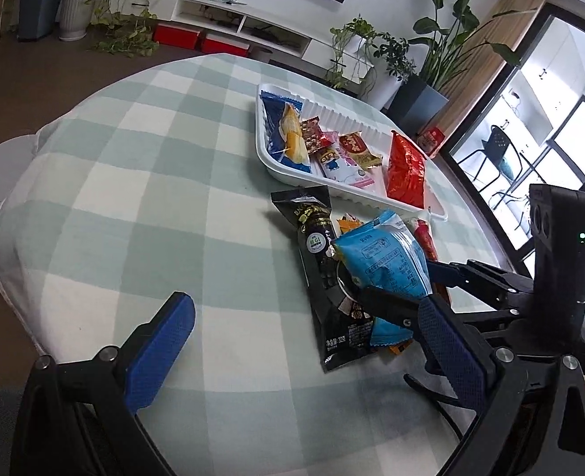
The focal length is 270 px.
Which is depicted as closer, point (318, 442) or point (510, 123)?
point (318, 442)

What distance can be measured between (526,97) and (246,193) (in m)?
3.781

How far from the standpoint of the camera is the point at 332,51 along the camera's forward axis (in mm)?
1640

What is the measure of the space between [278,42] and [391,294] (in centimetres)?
216.4

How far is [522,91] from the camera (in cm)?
203.7

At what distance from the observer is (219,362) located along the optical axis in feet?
0.516

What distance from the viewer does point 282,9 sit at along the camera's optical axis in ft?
5.208

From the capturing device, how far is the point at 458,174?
2.369m

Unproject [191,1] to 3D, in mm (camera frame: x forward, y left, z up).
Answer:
(1229, 717, 1563)

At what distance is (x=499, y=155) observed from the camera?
6.933 ft

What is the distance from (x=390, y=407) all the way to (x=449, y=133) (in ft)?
9.051

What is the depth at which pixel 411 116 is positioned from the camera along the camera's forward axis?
6.777ft

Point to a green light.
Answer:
[582,237]

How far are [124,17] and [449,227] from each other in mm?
2201

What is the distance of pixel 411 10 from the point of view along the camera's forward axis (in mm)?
1570

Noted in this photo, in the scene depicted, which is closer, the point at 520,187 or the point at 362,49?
the point at 362,49

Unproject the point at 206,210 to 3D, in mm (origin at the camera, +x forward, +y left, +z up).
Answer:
(225, 73, 23)

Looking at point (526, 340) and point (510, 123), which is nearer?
point (526, 340)
